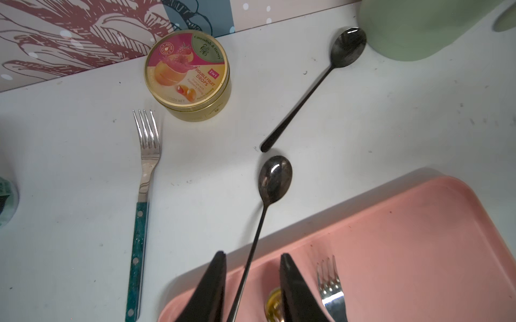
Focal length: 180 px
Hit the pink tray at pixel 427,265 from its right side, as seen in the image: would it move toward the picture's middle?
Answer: Yes.
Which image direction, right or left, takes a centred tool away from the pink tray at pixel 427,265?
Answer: Left.
